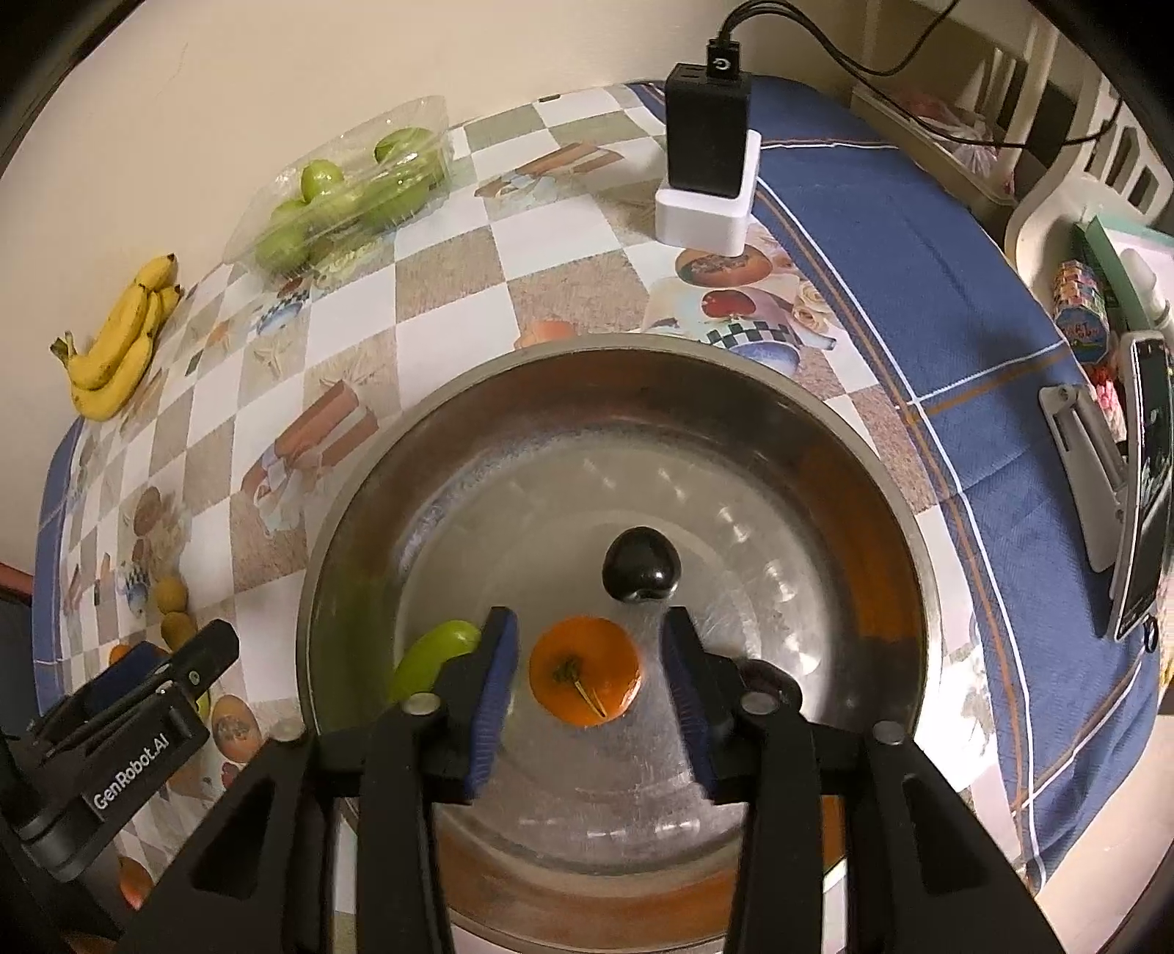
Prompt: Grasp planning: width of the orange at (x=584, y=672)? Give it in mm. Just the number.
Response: 37

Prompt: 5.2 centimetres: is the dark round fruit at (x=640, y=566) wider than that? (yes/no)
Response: no

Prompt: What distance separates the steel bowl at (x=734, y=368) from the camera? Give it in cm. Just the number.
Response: 15.2

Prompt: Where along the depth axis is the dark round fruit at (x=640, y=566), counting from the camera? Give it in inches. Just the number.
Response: 5.8

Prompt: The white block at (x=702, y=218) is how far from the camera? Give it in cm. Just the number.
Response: 19.0

